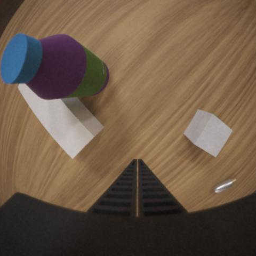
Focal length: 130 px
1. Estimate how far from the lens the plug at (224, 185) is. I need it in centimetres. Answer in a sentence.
Looking through the camera, the plug at (224, 185) is about 17.5 centimeters away.
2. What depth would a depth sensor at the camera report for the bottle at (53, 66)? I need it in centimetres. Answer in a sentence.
In camera coordinates, the bottle at (53, 66) has a depth of 6.4 centimeters.
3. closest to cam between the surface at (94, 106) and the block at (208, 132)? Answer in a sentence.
Between the block at (208, 132) and the surface at (94, 106), the nearer to the camera turns out to be the block at (208, 132).
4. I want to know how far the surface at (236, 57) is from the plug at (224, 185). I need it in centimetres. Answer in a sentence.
The vector from the surface at (236, 57) to the plug at (224, 185) has a length of 23.2 centimeters.
